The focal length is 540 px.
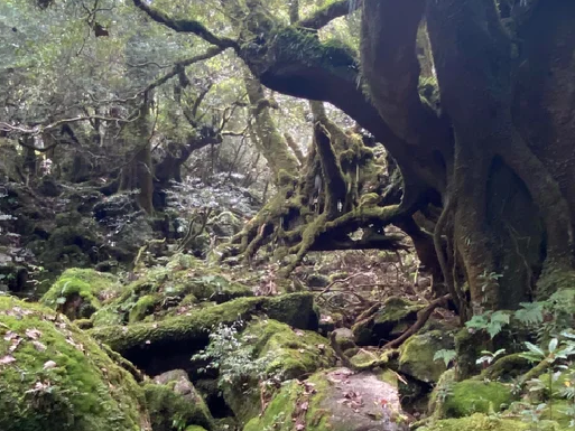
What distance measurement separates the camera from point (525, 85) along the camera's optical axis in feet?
22.4

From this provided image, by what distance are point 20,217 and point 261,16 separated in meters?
7.85

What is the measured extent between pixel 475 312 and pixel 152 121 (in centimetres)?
997

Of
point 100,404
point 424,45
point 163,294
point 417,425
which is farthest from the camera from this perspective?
point 424,45

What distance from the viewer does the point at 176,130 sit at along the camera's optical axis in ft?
46.4

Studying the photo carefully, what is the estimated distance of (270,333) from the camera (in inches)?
267

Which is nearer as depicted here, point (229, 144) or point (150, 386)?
point (150, 386)

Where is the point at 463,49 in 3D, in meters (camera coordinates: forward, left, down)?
(6.45, -2.06, -1.94)

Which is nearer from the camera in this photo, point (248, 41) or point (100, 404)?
point (100, 404)

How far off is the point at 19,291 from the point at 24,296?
343 mm

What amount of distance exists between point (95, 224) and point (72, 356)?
9.59 metres

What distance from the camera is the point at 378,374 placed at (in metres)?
6.00

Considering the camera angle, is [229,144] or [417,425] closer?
[417,425]

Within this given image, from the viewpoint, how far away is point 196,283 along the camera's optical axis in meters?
8.24

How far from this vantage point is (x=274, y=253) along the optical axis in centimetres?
1107

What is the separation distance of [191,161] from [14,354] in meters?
16.2

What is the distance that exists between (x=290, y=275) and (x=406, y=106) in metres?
4.56

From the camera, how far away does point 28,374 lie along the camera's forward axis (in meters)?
3.59

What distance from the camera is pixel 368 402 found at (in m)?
4.97

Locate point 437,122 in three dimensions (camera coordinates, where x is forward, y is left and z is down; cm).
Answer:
(716, -196, -121)

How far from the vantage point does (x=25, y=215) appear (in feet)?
40.2

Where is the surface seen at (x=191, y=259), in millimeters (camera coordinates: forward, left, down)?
(9876, 1786, 810)

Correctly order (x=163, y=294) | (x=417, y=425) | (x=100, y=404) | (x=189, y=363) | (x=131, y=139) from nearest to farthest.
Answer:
(x=100, y=404)
(x=417, y=425)
(x=189, y=363)
(x=163, y=294)
(x=131, y=139)
